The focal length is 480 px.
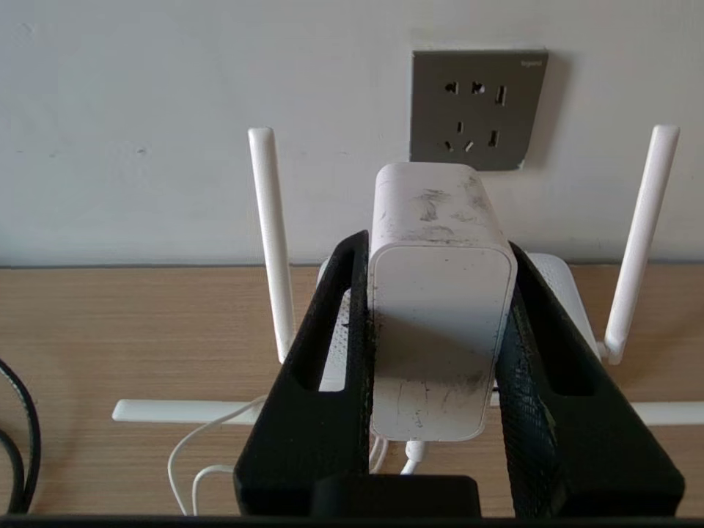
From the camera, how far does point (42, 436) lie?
1.096ft

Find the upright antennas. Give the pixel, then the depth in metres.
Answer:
(273, 242), 0.294 metres

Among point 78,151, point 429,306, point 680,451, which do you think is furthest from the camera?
point 78,151

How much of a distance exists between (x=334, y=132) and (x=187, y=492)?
0.257 meters

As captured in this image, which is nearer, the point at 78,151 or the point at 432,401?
the point at 432,401

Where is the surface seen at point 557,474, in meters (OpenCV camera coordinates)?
(0.029, 0.029, 0.064)

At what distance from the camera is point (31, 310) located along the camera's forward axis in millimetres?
420

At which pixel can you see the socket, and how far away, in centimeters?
(479, 109), 28.7 centimeters

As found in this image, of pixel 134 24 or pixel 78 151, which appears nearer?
pixel 134 24

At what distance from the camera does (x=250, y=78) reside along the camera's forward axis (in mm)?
322

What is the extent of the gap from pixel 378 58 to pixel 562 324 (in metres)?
0.266

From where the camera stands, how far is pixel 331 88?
1.064 feet

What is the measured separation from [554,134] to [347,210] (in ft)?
0.548

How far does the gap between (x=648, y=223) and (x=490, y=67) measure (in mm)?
129

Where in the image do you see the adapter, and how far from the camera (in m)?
(439,292), 0.095 m

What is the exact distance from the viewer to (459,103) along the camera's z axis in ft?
0.933

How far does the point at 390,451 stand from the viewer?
1.061ft

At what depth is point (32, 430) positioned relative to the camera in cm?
32.3

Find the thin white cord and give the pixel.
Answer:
(209,469)

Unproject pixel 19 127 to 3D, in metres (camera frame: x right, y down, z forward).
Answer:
(-0.231, -0.096, 0.348)

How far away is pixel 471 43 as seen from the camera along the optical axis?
0.302 meters
